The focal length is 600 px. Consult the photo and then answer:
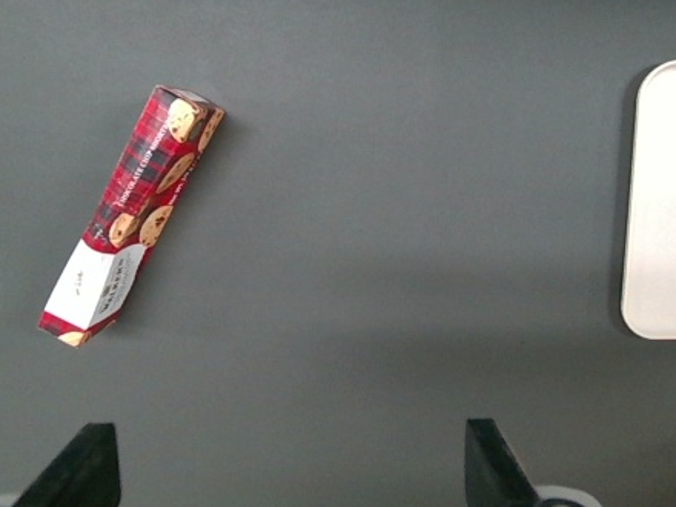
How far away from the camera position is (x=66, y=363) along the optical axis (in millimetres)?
560

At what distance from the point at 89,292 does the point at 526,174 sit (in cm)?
38.5

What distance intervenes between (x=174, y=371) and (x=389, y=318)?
0.21m

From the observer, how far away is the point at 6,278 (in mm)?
539

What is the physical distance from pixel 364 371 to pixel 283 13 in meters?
0.33

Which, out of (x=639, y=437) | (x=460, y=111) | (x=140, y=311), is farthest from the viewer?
(x=639, y=437)

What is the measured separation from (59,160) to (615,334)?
21.05 inches

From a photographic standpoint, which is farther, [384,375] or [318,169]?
[384,375]

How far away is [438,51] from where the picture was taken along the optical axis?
508 mm

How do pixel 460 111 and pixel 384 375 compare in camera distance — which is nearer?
pixel 460 111

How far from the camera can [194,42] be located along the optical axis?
1.638ft

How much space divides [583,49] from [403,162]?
183 mm

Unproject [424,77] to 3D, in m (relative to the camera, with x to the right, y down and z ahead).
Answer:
(0.075, -0.153, 0.512)

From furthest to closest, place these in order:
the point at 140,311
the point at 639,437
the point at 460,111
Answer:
1. the point at 639,437
2. the point at 140,311
3. the point at 460,111

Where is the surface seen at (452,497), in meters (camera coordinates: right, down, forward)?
(0.119, 0.253, 0.628)

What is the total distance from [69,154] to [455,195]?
0.34 metres

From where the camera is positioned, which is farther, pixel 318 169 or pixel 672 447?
pixel 672 447

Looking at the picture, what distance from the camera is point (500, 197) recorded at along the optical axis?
537 millimetres

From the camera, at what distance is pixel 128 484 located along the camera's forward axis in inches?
24.31

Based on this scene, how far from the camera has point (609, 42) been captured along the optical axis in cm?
51.1

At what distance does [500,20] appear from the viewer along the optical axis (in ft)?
1.65

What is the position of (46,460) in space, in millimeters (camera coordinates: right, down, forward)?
(-301, 214, 618)

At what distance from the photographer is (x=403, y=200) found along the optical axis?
53.5cm
